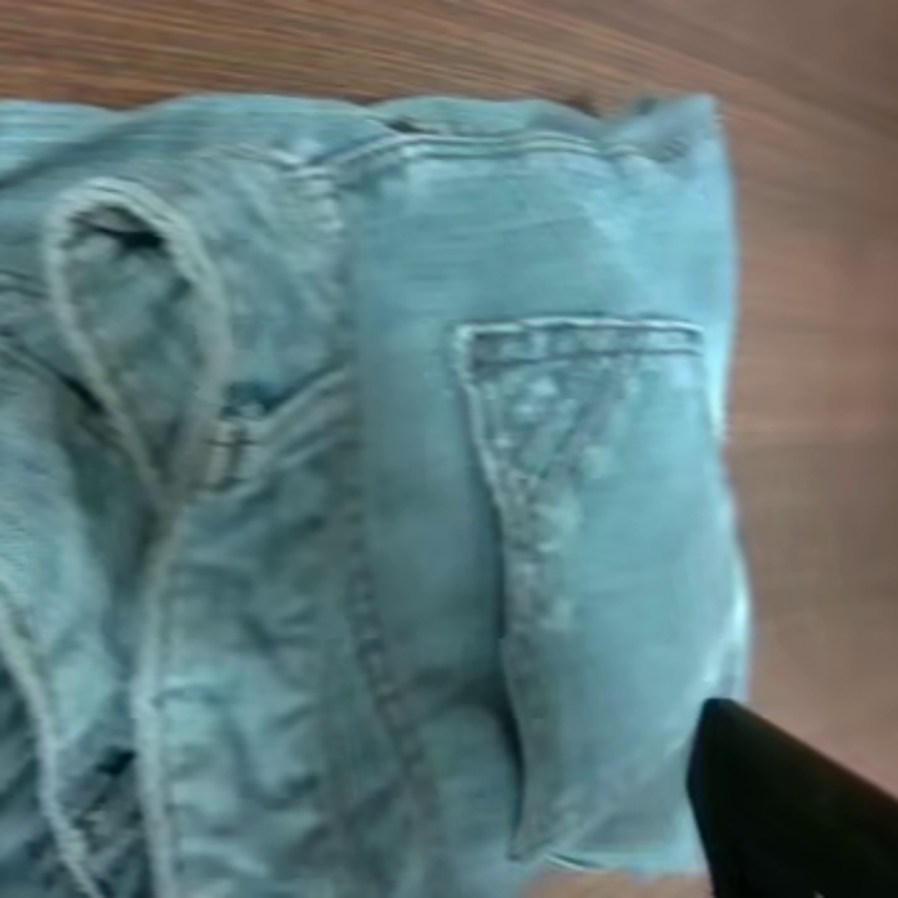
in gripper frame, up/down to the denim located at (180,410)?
up: 0.9 inches
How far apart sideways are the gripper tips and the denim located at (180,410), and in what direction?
left: 1.0 inches
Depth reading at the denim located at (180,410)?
4.9 inches
